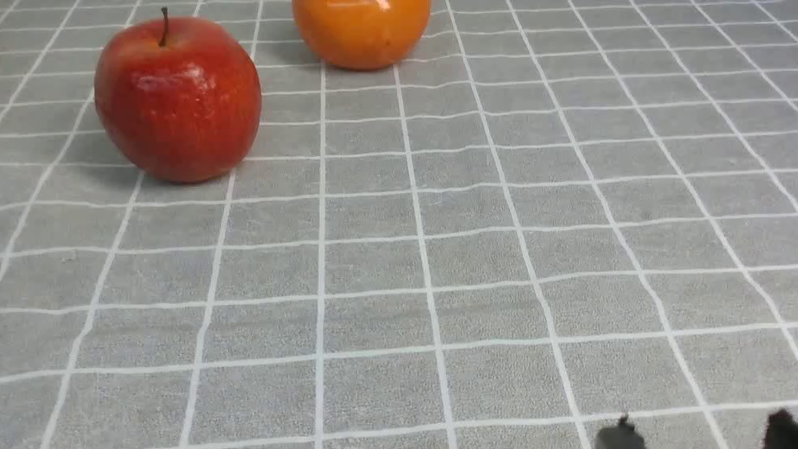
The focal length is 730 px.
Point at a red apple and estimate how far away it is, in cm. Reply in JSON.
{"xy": [178, 89], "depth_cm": 34.0}
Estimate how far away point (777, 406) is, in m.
0.271
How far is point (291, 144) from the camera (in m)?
0.415
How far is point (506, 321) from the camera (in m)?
0.306
